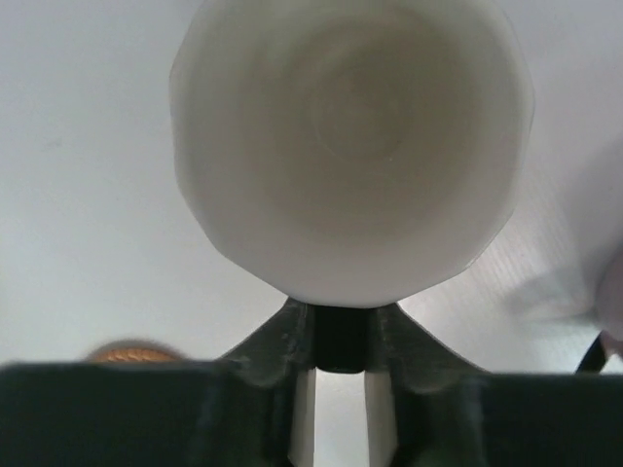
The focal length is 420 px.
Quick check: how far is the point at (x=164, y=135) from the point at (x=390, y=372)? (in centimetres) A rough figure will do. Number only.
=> 19
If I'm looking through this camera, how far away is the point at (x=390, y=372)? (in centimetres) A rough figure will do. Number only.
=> 7
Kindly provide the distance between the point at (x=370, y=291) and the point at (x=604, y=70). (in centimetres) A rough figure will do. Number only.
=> 16
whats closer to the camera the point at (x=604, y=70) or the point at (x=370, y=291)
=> point at (x=370, y=291)
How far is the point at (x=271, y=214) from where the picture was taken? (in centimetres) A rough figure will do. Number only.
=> 11
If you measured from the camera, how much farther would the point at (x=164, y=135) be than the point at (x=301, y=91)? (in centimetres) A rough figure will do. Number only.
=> 5
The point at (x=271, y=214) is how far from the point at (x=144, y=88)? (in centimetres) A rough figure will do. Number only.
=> 14
